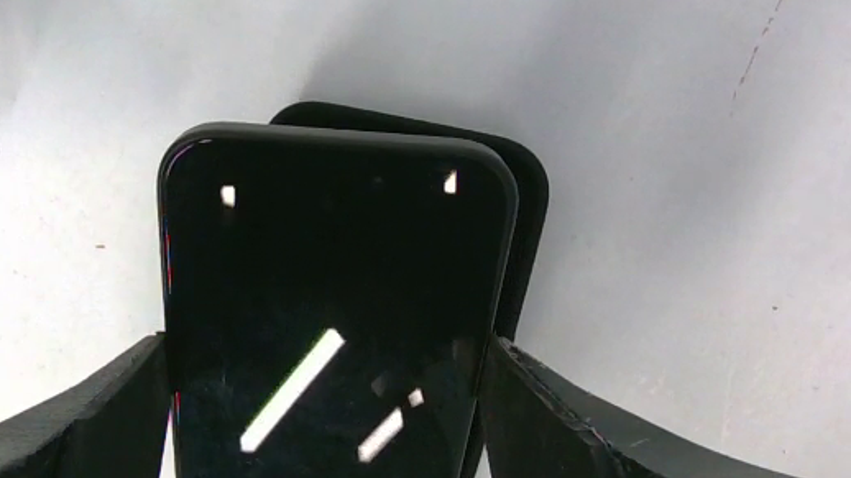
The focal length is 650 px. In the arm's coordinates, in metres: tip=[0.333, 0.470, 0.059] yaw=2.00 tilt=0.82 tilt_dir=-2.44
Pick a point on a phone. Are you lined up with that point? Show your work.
Phone: pixel (334, 258)
Spot straight below the gripper: (327, 351)
Gap right in the picture ≈ 0.006 m
Gap up in the picture ≈ 0.023 m
Picture right, in the arm's axes = (cos(yaw), sin(yaw)) = (cos(2.00), sin(2.00)) = (-0.416, 0.909)
Picture up, in the arm's axes = (-sin(yaw), cos(yaw)) = (-0.909, -0.416)
Move = gap right · picture right + gap up · picture up = 0.006 · (-0.416, 0.909) + 0.023 · (-0.909, -0.416) = (-0.023, -0.004) m
Target = tip + move = (0.333, 0.470) + (-0.023, -0.004) = (0.310, 0.466) m
Distance to move = √((-0.023)² + (-0.004)²) = 0.023 m
Lined up (within 0.02 m)? 0.023 ≥ 0.02, so no
